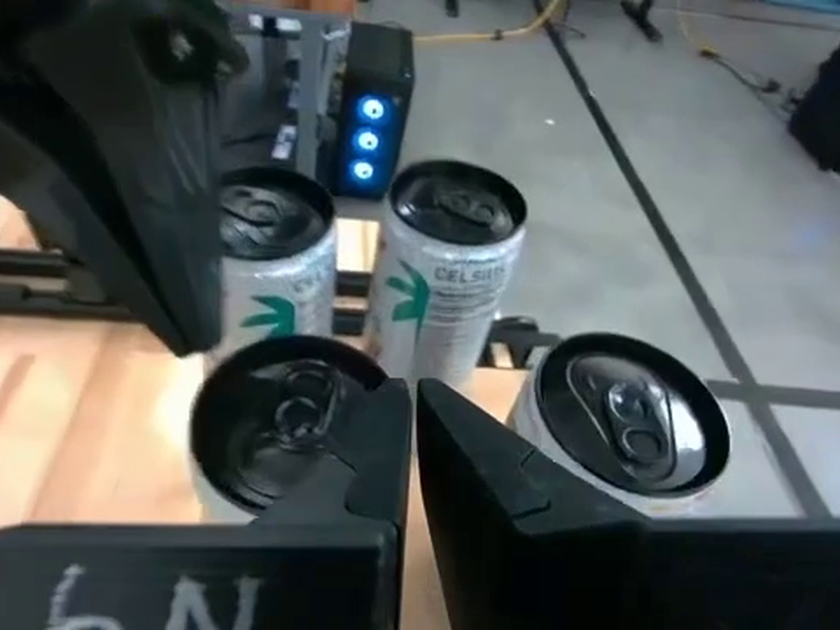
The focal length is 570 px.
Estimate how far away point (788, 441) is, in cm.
155.2
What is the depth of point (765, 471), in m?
1.477
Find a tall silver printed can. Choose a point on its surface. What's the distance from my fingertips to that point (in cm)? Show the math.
Where the fingertips would meet: pixel (422, 408), depth ≈ 10.9 cm
Tall silver printed can: pixel (454, 224), depth ≈ 20.9 cm
Forward = object depth - fingertip depth = 20.9 - 10.9 = 10.0 cm
Right of the fingertips ≈ 2.1 cm
Down from the fingertips ≈ -5.0 cm
Total distance = √(forward² + right² + down²) = √(10.0² + 2.1² + (-5.0)²) = 11.4 cm
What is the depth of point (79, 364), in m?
0.512
